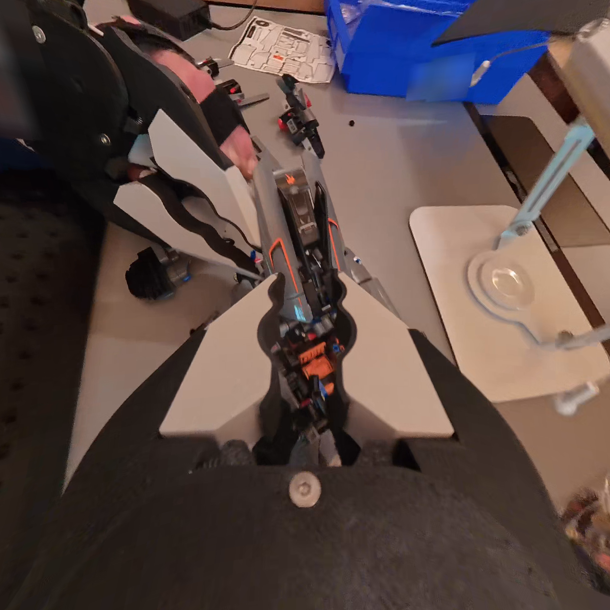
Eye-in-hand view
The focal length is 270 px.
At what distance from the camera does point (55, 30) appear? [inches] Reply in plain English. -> The camera is separated from point (55, 30) by 4.7 inches.
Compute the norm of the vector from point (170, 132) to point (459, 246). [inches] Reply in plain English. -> Point (170, 132) and point (459, 246) are 12.0 inches apart.
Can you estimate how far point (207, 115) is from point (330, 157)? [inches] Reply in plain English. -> The distance separating point (330, 157) and point (207, 115) is roughly 8.8 inches.
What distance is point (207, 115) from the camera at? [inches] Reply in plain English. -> The distance from the camera to point (207, 115) is 6.5 inches.
